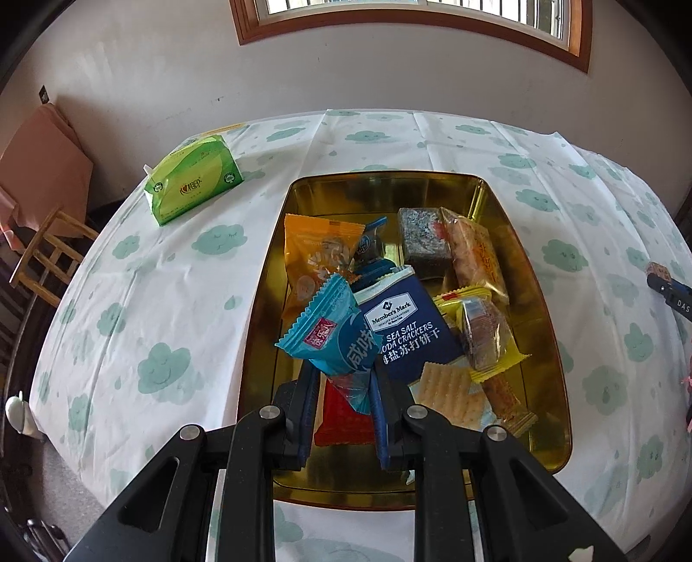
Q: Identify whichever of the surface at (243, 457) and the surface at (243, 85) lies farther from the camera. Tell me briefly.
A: The surface at (243, 85) is further.
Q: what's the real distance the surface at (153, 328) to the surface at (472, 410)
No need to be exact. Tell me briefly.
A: Somewhere around 269 mm.
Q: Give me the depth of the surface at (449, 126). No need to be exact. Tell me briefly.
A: 383 mm, roughly.
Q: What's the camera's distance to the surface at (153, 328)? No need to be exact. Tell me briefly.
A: The camera is 209 mm from the surface at (153, 328).
